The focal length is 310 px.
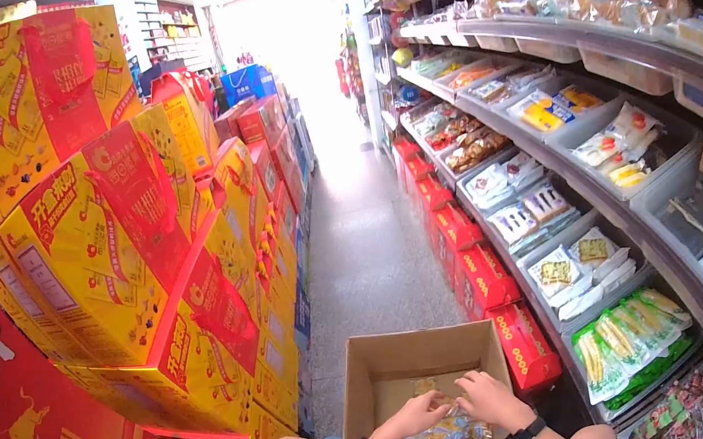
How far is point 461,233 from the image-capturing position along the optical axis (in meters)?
1.113

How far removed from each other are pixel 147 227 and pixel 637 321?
3.137ft

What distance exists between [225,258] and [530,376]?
808mm

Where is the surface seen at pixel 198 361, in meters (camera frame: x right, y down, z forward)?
(-0.276, 0.241, 0.450)

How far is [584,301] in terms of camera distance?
1.717 ft

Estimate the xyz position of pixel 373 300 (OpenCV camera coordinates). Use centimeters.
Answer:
(10.2, 37.2, 138.1)

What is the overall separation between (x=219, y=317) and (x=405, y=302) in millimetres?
926

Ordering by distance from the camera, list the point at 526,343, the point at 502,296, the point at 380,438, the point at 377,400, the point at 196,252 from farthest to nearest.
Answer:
1. the point at 377,400
2. the point at 502,296
3. the point at 526,343
4. the point at 196,252
5. the point at 380,438

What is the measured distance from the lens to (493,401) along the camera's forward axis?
0.422 meters

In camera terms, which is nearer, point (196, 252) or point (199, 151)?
point (196, 252)

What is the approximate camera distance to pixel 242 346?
62.0cm

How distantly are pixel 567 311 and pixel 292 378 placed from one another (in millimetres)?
813

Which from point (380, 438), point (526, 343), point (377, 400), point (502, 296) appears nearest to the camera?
point (380, 438)

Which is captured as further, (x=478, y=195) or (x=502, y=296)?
(x=478, y=195)

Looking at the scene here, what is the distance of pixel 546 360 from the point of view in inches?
23.54

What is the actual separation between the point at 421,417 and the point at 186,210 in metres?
0.625

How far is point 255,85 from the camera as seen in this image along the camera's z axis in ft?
6.034

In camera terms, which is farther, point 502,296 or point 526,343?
point 502,296

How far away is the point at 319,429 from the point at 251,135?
4.489ft

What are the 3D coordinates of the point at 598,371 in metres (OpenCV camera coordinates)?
(0.481, 0.285, 0.395)

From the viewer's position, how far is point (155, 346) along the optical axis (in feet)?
1.238

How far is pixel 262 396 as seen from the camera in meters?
0.637

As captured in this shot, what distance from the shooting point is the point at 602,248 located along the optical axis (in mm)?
583
